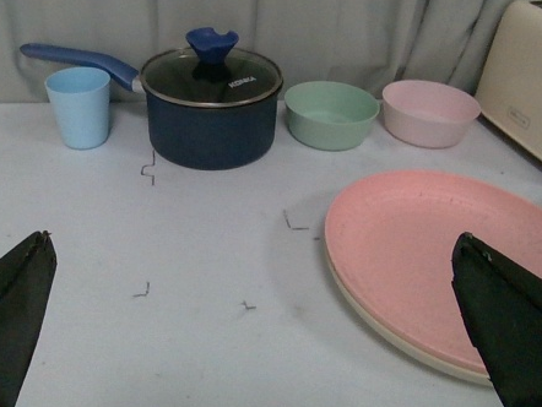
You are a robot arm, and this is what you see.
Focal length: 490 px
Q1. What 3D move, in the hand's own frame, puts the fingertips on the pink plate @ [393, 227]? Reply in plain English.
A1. In the gripper frame, the offset from the fingertips to the pink plate @ [393, 227] is 17.7 cm right, 24.1 cm down and 28.1 cm forward.

